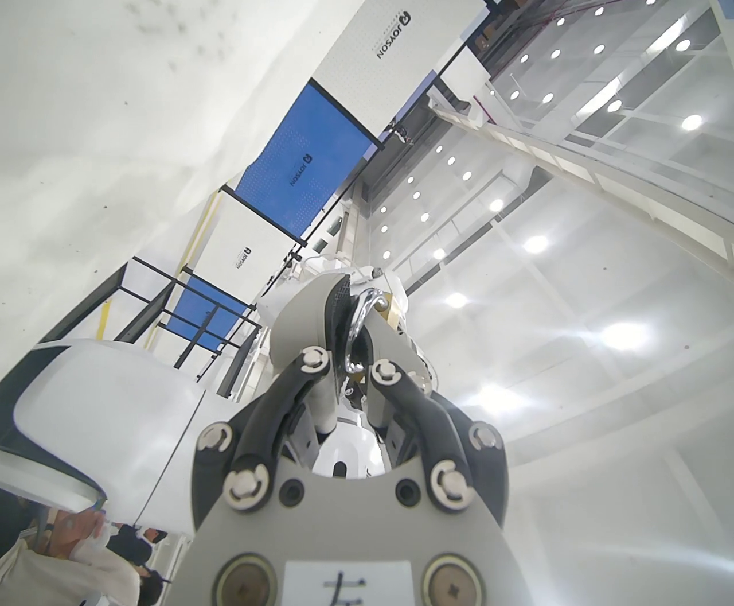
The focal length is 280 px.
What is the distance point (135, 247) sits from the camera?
0.961 ft

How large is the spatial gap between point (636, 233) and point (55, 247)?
30.877 feet

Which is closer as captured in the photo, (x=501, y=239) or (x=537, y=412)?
(x=537, y=412)

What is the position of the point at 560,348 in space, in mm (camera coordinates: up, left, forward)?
(-1118, -5199, 6796)

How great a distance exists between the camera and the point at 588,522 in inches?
195.77

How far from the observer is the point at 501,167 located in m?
9.940

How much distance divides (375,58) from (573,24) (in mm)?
12783

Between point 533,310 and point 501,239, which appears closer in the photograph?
point 533,310

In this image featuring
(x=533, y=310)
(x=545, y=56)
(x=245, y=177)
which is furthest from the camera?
(x=545, y=56)

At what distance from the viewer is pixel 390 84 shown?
243.0 cm

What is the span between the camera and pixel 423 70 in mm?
2336

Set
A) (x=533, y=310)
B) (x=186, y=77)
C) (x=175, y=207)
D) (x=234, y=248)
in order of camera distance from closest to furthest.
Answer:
(x=186, y=77), (x=175, y=207), (x=234, y=248), (x=533, y=310)

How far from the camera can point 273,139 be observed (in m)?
2.872

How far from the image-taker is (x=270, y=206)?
3411mm

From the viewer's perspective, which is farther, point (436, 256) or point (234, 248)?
point (436, 256)

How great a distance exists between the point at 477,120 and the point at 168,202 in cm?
1307.7

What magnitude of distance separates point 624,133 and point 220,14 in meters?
10.637

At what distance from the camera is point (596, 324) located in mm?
6338

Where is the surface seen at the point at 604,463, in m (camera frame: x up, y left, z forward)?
(-3.217, -5.006, 5.132)

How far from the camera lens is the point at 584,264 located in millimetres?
7058

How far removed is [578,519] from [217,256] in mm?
8409

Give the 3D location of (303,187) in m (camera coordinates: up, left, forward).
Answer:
(1.360, 0.620, 3.199)

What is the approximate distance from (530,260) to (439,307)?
3267 millimetres
